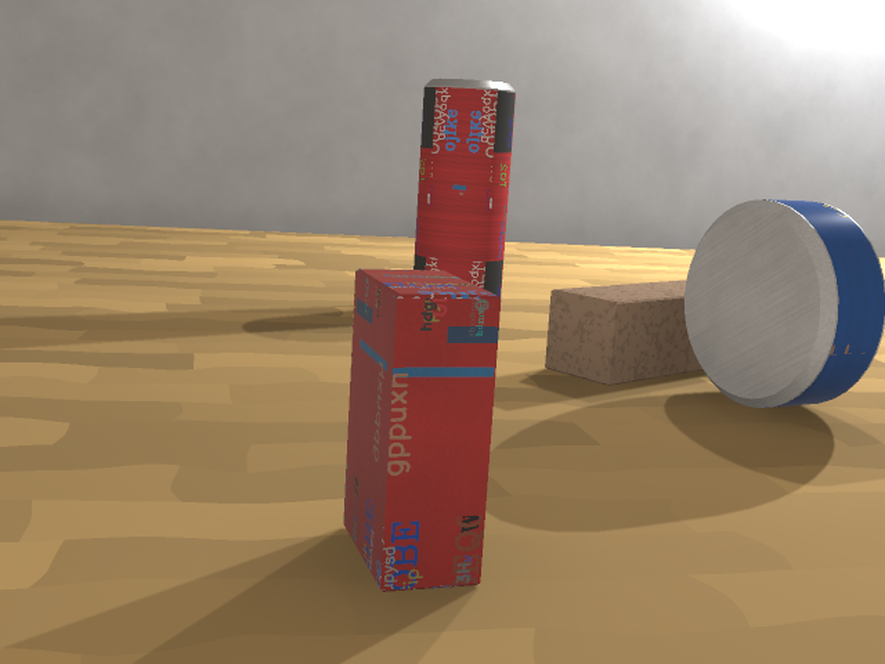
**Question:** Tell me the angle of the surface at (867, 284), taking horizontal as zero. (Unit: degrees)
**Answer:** 72

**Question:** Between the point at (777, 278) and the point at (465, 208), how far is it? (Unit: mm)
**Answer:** 222

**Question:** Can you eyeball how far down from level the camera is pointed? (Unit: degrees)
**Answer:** 10

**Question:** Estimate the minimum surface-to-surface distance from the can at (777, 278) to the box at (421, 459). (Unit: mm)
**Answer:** 187

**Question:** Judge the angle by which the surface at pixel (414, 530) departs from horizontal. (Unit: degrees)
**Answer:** 90

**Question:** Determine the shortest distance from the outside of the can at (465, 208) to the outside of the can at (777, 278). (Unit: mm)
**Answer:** 162

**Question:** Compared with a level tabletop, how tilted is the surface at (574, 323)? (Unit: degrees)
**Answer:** 90

